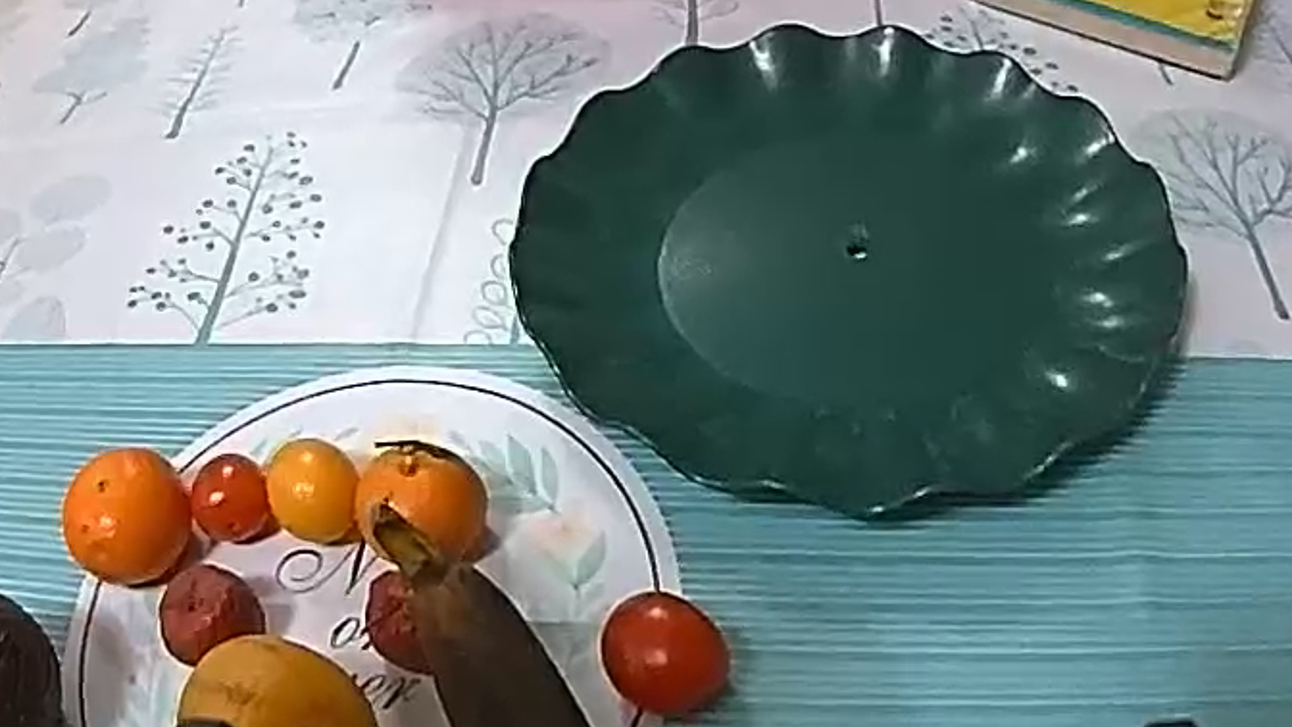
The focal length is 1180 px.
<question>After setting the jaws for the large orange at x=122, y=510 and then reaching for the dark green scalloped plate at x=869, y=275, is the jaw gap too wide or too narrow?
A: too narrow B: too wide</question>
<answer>A</answer>
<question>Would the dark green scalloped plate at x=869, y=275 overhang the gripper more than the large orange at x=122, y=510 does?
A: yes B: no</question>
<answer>A</answer>
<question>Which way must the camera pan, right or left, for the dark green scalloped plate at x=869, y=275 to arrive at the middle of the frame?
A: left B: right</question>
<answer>B</answer>
